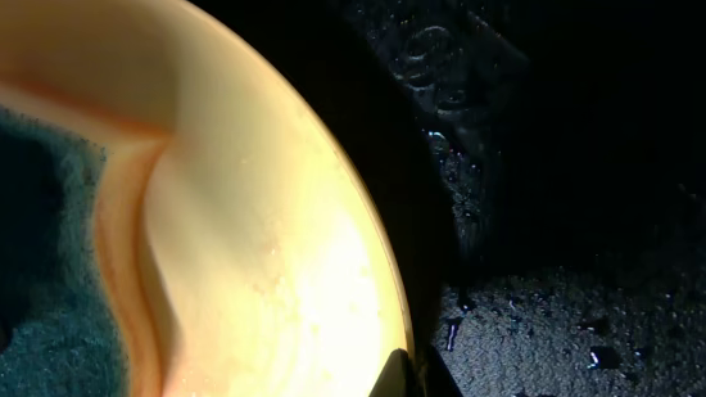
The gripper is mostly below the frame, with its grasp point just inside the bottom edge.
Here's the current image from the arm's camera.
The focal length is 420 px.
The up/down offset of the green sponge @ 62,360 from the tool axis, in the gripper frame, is 3.5 cm down.
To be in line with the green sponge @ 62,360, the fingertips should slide 12.4 cm left.
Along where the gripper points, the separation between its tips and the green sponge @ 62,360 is 4.3 cm.
